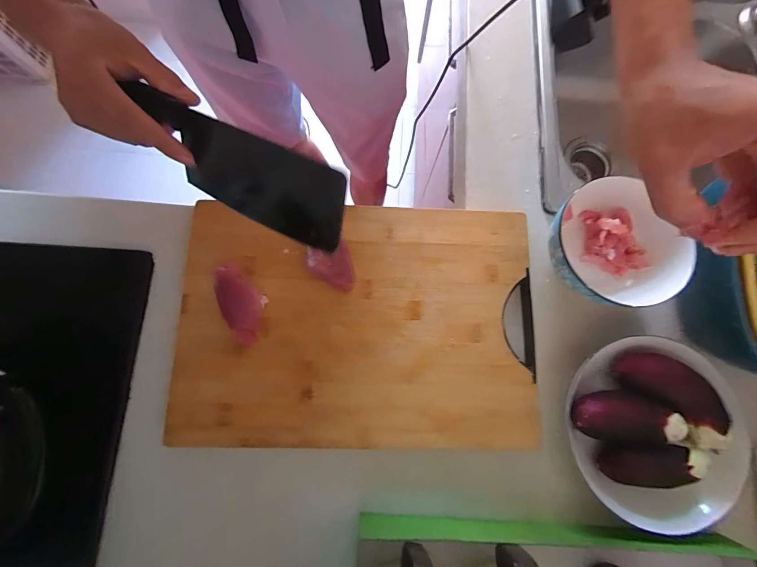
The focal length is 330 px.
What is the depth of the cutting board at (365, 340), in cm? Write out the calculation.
Endpoints: (169, 382), (536, 385)
Real span ≈ 39.0 cm
Apparent span = sqrt((536 - 169)^2 + (385 - 382)^2) = 367 px
Distance = focal length * real span / apparent span = 330 * 39.0 / 367 = 35.1 cm
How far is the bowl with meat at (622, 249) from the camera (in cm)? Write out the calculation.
Endpoints: (548, 242), (696, 242)
Real span ≈ 15.9 cm
Apparent span = 696 - 548 = 148 px
Distance = focal length * real span / apparent span = 330 * 15.9 / 148 = 35.5 cm
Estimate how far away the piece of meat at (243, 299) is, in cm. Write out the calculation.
Endpoints: (215, 270), (260, 329)
Real span ≈ 7.8 cm
Apparent span = sqrt((260 - 215)^2 + (329 - 270)^2) = 74 px
Distance = focal length * real span / apparent span = 330 * 7.8 / 74 = 34.8 cm
